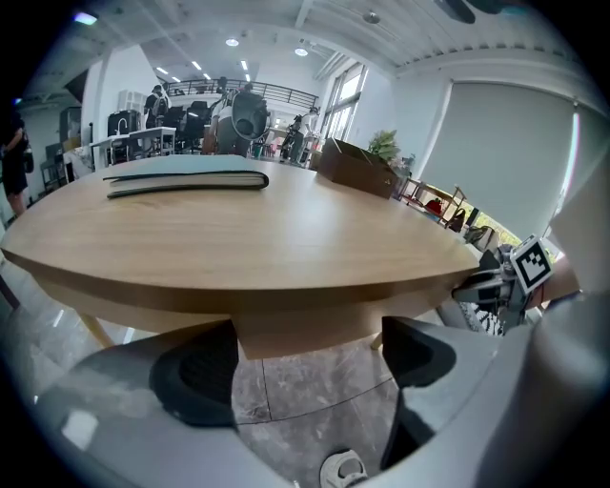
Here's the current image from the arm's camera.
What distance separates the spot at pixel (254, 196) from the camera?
~0.104 meters
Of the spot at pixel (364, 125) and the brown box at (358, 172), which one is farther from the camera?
the spot at pixel (364, 125)
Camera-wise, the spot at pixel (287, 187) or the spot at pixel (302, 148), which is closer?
the spot at pixel (287, 187)
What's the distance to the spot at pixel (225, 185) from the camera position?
~0.105 meters
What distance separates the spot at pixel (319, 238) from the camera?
~0.087 meters
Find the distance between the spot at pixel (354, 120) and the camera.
~2.689 meters
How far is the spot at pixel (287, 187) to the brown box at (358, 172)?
~0.250 meters
